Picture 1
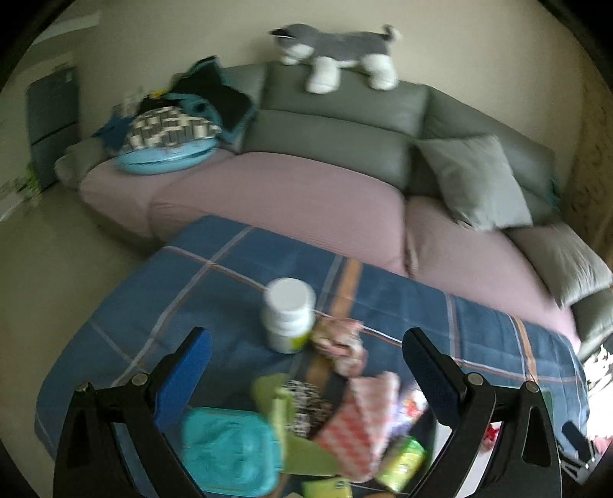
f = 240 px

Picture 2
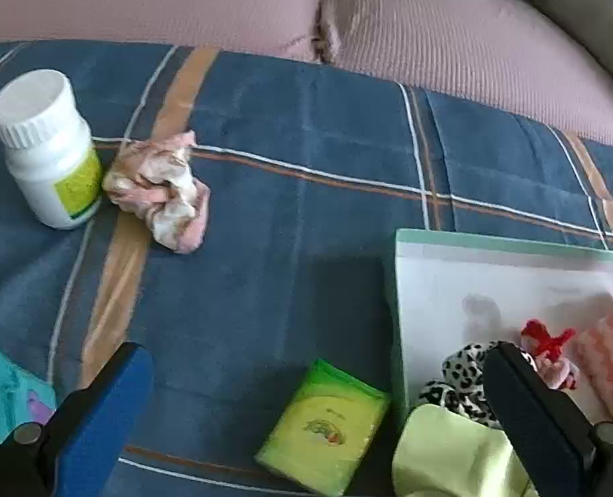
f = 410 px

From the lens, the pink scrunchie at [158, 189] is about 23.4 centimetres away.
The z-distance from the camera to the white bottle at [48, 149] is 19.0 centimetres.
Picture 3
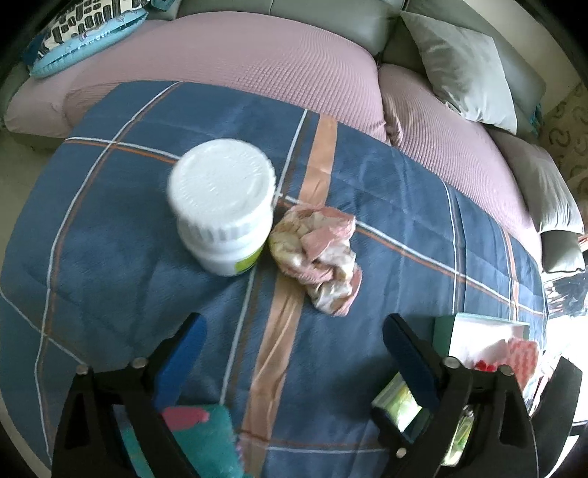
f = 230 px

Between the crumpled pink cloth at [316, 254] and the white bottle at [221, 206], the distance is 8.0 centimetres.
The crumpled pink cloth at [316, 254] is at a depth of 15.2 centimetres.
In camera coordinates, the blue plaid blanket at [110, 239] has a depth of 14.7 centimetres.
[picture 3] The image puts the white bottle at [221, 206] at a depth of 9.0 centimetres.
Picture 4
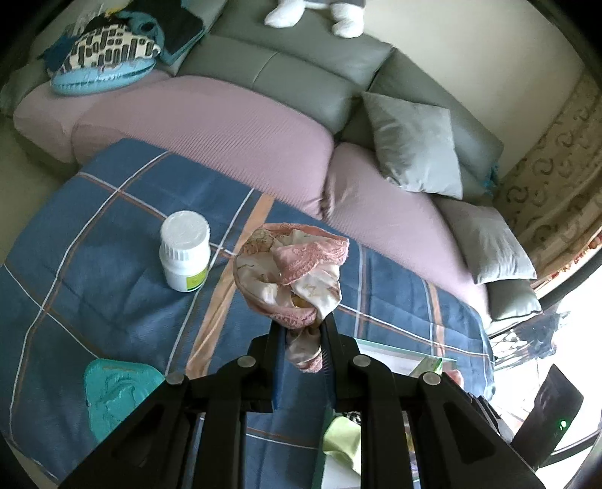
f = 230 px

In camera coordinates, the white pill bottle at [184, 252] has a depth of 19.4 centimetres.
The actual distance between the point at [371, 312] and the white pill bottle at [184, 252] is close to 29.9 centimetres.
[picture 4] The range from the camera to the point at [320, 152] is 64.4 centimetres.
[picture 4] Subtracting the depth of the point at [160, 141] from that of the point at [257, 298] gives -28.3 centimetres.
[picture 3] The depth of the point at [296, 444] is 14.0 centimetres.
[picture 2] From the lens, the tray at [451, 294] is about 26.2 centimetres away.
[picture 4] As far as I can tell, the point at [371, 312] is 36.6 centimetres from the camera.
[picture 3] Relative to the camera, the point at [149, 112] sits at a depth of 19.3 centimetres.
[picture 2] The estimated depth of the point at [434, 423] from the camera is 18.3 centimetres.
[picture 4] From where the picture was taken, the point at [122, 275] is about 22.5 centimetres away.
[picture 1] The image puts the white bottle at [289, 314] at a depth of 23.7 centimetres.
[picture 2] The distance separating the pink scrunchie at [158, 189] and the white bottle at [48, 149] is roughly 7.2 centimetres.
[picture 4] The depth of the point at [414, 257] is 52.7 centimetres.
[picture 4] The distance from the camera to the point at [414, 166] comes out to 65.2 centimetres.
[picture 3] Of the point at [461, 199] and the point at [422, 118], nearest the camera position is the point at [461, 199].
